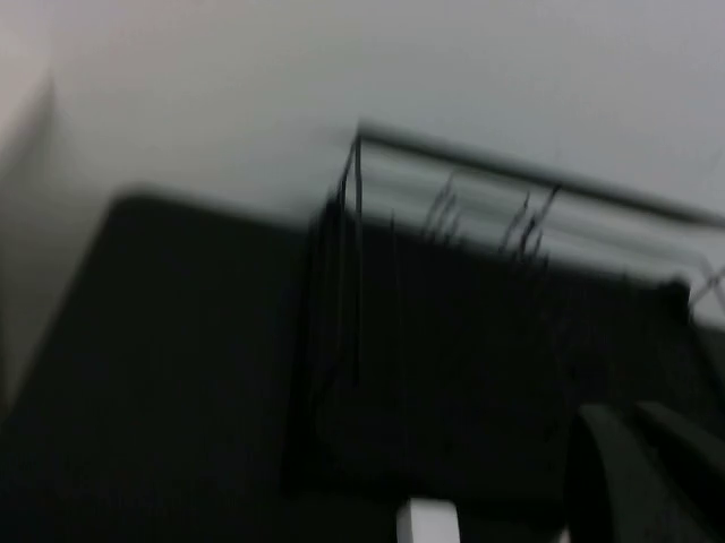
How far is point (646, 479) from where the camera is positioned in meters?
0.09

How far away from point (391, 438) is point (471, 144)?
0.31 m

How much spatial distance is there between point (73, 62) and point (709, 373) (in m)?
0.72

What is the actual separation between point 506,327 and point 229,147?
34.0 cm

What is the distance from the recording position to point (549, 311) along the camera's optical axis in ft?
2.44

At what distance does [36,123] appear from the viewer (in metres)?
0.66

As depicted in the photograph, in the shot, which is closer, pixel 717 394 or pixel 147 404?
pixel 147 404

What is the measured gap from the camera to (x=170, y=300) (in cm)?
61.0

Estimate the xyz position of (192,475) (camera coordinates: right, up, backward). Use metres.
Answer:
(-0.119, -0.140, -0.494)

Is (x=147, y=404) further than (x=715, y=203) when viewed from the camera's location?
No

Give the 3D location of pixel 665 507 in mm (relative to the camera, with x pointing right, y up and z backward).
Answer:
(35, -26, -79)

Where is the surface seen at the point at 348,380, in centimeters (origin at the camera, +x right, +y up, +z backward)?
(-0.9, -8.7, -58.8)

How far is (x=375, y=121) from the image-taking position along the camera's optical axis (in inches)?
26.78

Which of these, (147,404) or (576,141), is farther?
(576,141)

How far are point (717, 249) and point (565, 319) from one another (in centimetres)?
22.3

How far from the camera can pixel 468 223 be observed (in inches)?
30.31

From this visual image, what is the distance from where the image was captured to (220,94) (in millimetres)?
664

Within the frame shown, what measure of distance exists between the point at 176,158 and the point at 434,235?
29.2cm

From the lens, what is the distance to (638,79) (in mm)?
644

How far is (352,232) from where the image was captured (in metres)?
0.72

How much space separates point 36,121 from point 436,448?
1.566ft
